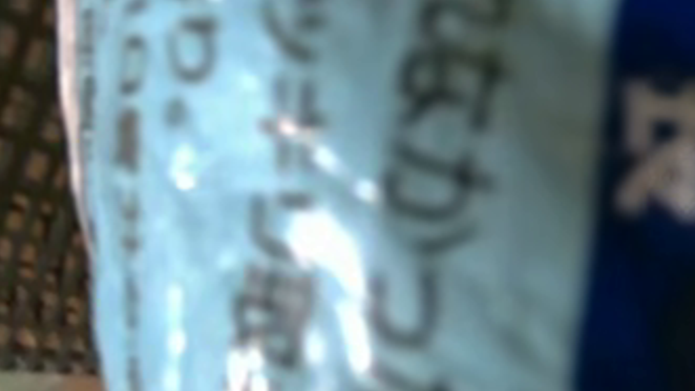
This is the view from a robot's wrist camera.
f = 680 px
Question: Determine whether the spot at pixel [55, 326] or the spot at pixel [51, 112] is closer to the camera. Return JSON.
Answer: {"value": "spot at pixel [51, 112]"}

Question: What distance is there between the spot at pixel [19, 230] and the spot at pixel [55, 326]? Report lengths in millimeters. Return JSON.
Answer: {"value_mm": 94}

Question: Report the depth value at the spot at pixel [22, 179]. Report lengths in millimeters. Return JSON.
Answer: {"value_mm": 465}

